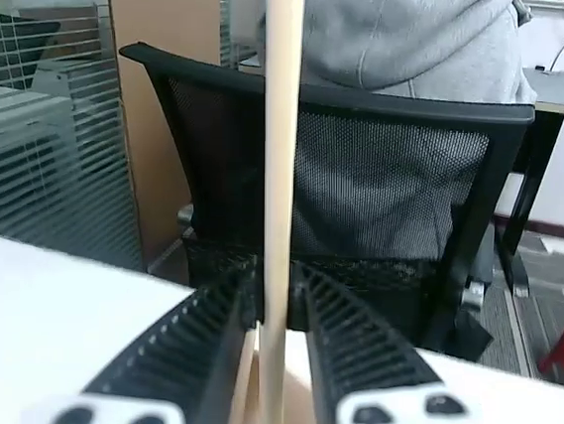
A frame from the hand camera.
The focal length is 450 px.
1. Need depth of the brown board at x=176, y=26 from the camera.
approx. 947mm
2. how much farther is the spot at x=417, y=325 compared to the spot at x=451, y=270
approx. 88mm
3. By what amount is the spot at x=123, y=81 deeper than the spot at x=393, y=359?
approx. 735mm
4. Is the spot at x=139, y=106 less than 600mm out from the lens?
nope
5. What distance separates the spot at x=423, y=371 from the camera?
approx. 86mm
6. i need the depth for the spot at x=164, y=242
approx. 1037mm
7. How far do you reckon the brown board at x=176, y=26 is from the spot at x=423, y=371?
approx. 992mm
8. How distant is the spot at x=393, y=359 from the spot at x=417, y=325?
approx. 616mm
